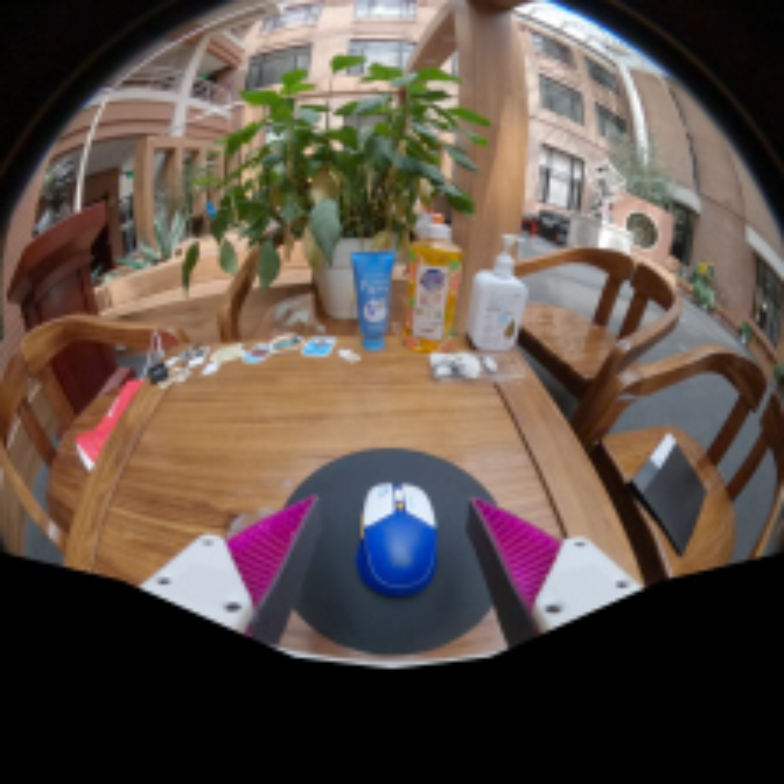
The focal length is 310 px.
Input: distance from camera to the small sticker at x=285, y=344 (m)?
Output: 0.507 m
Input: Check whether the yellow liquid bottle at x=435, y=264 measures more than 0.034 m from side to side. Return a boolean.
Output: true
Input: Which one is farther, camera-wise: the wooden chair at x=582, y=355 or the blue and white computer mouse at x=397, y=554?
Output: the wooden chair
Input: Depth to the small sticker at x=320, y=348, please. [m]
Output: 0.497 m
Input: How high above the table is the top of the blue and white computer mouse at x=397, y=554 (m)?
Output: 0.045 m
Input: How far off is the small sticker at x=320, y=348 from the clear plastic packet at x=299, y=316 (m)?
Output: 0.576 m
